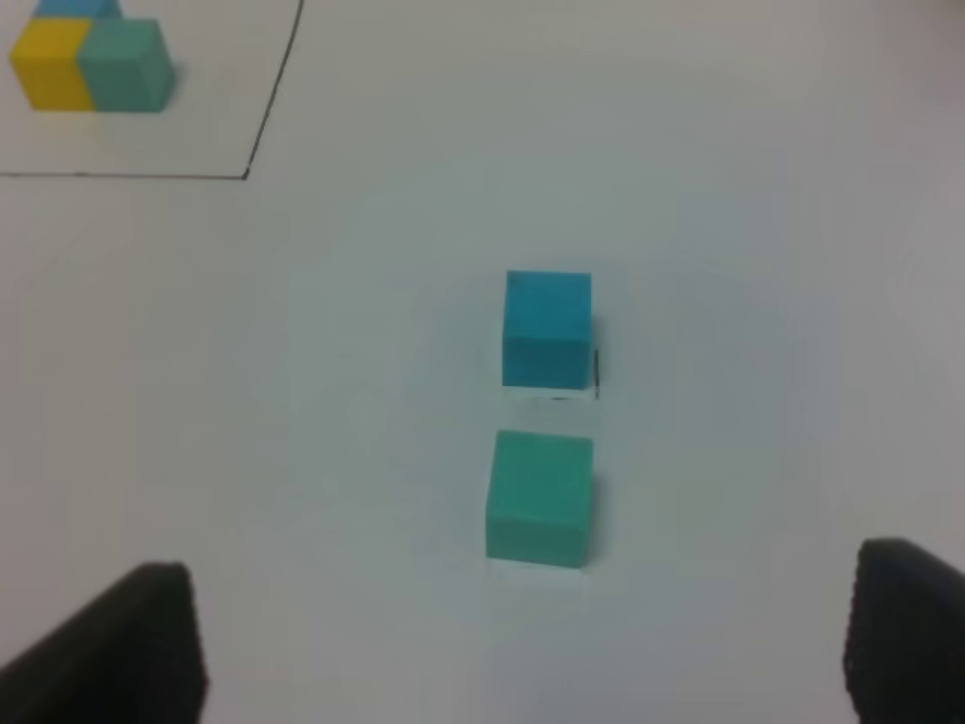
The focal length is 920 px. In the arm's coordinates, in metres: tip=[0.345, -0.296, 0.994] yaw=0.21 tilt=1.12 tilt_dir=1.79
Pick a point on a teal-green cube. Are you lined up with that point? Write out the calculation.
Teal-green cube: pixel (540, 483)
Going straight down, the gripper lands: below the picture
Error right in the picture ≈ 0.025 m
Error up in the picture ≈ 0.150 m
Picture right, in the arm's axes = (cos(yaw), sin(yaw)) = (cos(0.21), sin(0.21)) = (0.978, 0.208)
Picture up, in the arm's axes = (-sin(yaw), cos(yaw)) = (-0.208, 0.978)
Move = error right · picture right + error up · picture up = 0.025 · (0.978, 0.208) + 0.150 · (-0.208, 0.978) = (-0.007, 0.152) m
New position = tip + move = (0.345, -0.296) + (-0.007, 0.152) = (0.338, -0.144) m
Length of the move = √((-0.007)² + 0.152²) = 0.152 m
Lined up (within 0.02 m)? 0.152 ≥ 0.02, so no
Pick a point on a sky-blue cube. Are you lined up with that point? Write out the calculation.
Sky-blue cube: pixel (548, 323)
Going straight down, the gripper lands: below the picture
Error right in the picture ≈ 0.033 m
Error up in the picture ≈ 0.231 m
Picture right, in the arm's axes = (cos(yaw), sin(yaw)) = (cos(0.21), sin(0.21)) = (0.978, 0.208)
Picture up, in the arm's axes = (-sin(yaw), cos(yaw)) = (-0.208, 0.978)
Move = error right · picture right + error up · picture up = 0.033 · (0.978, 0.208) + 0.231 · (-0.208, 0.978) = (-0.016, 0.233) m
New position = tip + move = (0.345, -0.296) + (-0.016, 0.233) = (0.329, -0.063) m
Length of the move = √((-0.016)² + 0.233²) = 0.234 m
Lined up (within 0.02 m)? 0.234 ≥ 0.02, so no
